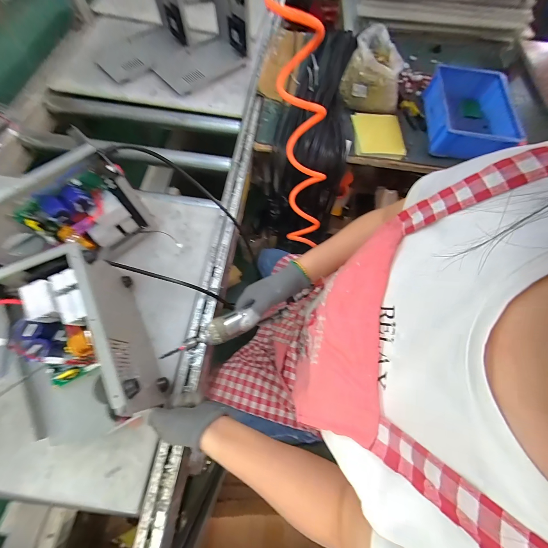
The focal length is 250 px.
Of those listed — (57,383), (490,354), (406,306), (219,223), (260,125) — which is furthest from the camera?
(260,125)

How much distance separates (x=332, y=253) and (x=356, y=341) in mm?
187

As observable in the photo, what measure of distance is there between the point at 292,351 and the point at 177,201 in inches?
18.08

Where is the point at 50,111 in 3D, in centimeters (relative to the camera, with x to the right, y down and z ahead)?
(-68.7, -50.1, 75.4)

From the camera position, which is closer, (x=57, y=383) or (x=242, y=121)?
(x=57, y=383)

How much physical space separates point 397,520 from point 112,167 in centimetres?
57.5

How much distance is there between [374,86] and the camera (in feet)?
2.255

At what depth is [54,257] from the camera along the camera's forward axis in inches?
14.76

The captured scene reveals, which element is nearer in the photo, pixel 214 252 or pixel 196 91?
pixel 214 252

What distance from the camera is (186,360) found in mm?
470

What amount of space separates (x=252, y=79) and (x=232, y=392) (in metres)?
0.903

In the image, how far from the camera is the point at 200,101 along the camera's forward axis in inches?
29.35

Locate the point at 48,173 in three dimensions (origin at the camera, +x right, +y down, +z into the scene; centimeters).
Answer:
(-37.8, -17.0, 41.3)

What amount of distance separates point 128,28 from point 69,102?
0.314 m

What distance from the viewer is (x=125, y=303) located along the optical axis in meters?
0.494

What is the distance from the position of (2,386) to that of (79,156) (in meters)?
0.390

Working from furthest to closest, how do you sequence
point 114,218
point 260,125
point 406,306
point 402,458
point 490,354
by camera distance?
point 260,125 > point 114,218 > point 406,306 > point 402,458 > point 490,354

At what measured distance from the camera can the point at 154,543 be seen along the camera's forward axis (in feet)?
1.230

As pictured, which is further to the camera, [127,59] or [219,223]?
[127,59]

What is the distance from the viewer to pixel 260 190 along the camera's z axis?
0.949 m

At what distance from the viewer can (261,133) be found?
74.5cm

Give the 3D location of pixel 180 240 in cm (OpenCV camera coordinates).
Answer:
(-21.6, -7.8, 56.7)

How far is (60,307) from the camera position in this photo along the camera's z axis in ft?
1.196
